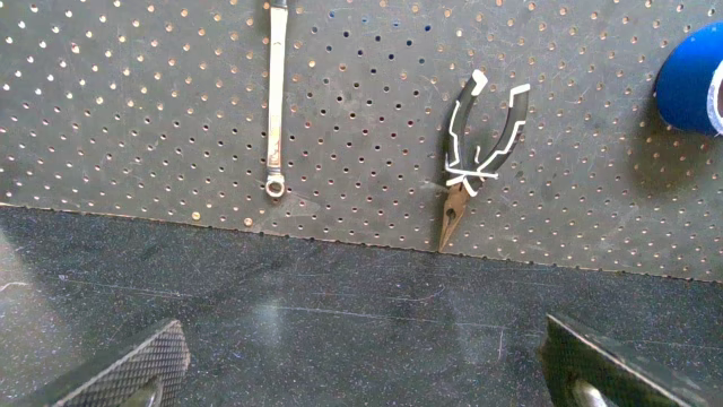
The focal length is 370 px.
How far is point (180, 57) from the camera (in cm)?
30.6
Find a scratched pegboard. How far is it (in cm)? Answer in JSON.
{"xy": [133, 77], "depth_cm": 31.4}
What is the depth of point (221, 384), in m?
0.236
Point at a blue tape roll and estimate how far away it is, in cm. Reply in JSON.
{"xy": [689, 92], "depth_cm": 28.3}
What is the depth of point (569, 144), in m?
0.333
